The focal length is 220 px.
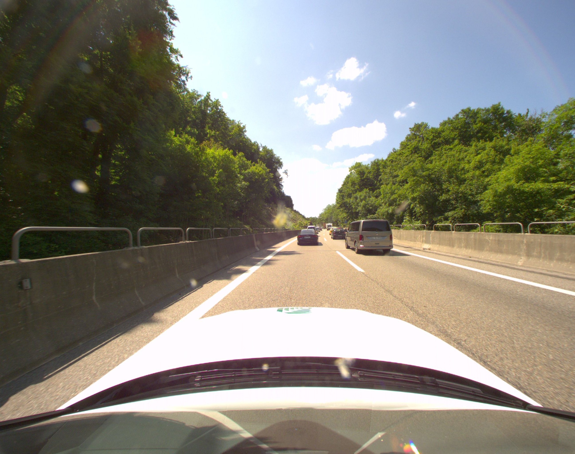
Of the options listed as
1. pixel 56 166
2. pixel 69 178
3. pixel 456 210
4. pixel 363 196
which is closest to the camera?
pixel 56 166

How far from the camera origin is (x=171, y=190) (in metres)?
27.8

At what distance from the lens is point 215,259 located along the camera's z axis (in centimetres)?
797

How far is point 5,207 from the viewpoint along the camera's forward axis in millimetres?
13248

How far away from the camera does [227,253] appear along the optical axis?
931 centimetres

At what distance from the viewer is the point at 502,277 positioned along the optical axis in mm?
6114

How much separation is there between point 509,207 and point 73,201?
1069 inches

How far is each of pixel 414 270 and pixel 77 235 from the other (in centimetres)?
1780

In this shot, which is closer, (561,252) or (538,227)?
(561,252)

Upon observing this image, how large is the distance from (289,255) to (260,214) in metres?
55.8

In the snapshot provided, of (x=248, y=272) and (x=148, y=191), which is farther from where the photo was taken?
(x=148, y=191)

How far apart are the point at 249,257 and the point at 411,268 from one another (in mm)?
7350

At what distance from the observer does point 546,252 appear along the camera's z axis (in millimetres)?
7037

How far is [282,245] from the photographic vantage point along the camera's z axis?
1940cm

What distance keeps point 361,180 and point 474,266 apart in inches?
2063

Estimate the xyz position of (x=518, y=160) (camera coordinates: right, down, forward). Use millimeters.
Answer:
(14875, -4247, 14110)

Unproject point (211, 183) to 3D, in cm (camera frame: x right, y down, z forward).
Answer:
(-1133, -589, 3051)

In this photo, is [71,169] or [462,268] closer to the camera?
[462,268]

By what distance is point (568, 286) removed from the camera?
5195 millimetres

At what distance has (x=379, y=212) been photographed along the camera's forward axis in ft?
110

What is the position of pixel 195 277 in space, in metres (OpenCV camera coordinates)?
(-2.74, 1.47, 6.16)

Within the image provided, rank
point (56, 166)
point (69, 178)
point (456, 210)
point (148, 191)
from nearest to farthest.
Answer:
1. point (56, 166)
2. point (69, 178)
3. point (456, 210)
4. point (148, 191)

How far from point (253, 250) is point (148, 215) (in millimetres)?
13947
